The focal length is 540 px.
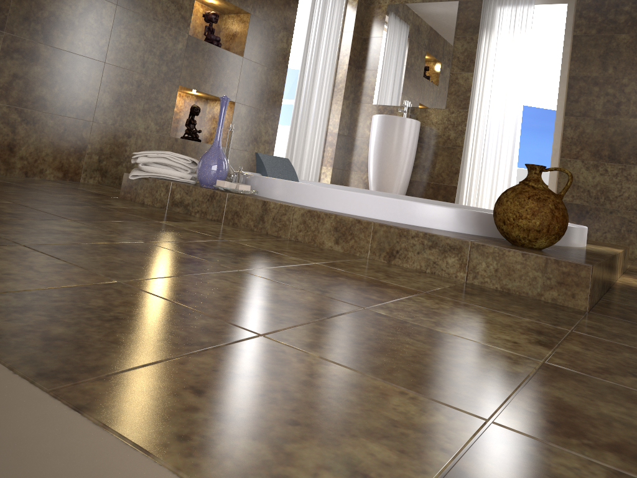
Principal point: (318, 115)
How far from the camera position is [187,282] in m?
1.05

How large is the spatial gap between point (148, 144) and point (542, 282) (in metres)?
2.65

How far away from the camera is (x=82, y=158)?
3107 mm

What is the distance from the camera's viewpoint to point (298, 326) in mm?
878

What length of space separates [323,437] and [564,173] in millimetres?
4461

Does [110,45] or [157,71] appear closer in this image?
[110,45]

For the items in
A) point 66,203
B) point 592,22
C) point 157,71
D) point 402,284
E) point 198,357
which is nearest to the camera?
point 198,357

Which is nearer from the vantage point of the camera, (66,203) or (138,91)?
(66,203)

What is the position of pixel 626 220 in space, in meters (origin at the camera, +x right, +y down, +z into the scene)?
(2.39, 0.82, 4.19)

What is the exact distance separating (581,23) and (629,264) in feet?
6.98

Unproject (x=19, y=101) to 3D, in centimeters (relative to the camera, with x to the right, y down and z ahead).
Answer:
(-155, -7, 279)

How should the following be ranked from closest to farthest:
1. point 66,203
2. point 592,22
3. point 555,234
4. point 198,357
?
point 198,357
point 555,234
point 66,203
point 592,22

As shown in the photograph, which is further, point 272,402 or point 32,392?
point 272,402

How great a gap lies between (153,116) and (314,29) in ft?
6.32

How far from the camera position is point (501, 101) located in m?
4.82

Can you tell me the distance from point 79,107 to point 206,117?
1.31 meters

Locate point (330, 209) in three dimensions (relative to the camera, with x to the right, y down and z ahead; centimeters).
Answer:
(5, 36, 207)

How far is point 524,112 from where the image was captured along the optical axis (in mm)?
19402

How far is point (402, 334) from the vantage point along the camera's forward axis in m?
0.92

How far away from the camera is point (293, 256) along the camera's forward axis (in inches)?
62.6

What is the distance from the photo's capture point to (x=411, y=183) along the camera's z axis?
517cm

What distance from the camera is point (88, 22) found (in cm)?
308

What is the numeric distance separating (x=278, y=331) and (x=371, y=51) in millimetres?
4987
